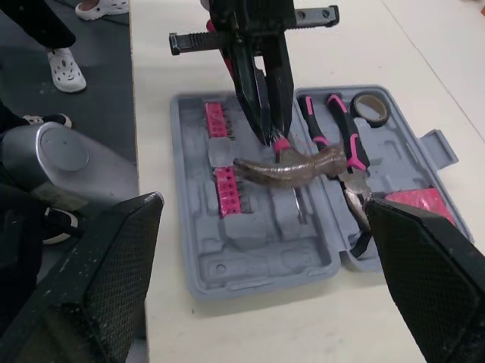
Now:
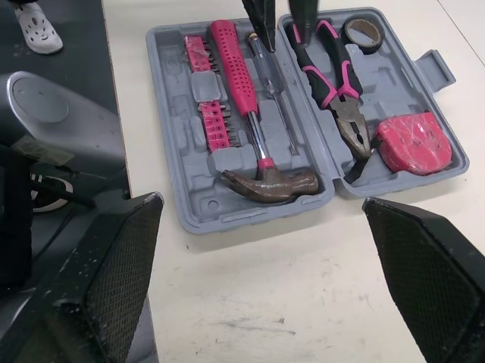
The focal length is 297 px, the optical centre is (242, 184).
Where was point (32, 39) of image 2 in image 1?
[58, 79]
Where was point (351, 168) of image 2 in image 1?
[357, 239]
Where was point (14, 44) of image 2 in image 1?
[41, 82]
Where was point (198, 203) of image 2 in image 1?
[206, 266]
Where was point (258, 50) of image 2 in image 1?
hidden
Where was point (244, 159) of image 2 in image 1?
[254, 226]
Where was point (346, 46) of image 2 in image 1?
[355, 120]
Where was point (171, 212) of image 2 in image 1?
[179, 276]
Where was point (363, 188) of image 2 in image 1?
[369, 262]
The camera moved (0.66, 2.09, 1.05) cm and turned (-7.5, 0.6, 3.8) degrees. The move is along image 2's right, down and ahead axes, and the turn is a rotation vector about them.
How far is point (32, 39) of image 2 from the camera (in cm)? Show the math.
In image 1: (58, 79)
Lens distortion: small
Corrected for the turn = (58, 79) rotated by (7.5, -0.6, -3.8) degrees = (35, 46)
Parallax in y = 46 - 39 = 7 px, too small to triangulate
Depth ~ 105.1 cm
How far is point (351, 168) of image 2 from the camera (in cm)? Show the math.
In image 1: (357, 239)
Lens distortion: small
Corrected for the turn = (357, 239) rotated by (7.5, -0.6, -3.8) degrees = (354, 192)
Parallax in y = 192 - 168 = 24 px
Pixels from centre = 192 - 184 = 8 px
Depth = (focal length * move down - pixels from centre * move ahead) / parallax = (297 * 2.09 - 8 * 1.05) / 24 = (620.73 - 8.4) / 24 = 612.33 / 24 = 25.5 cm
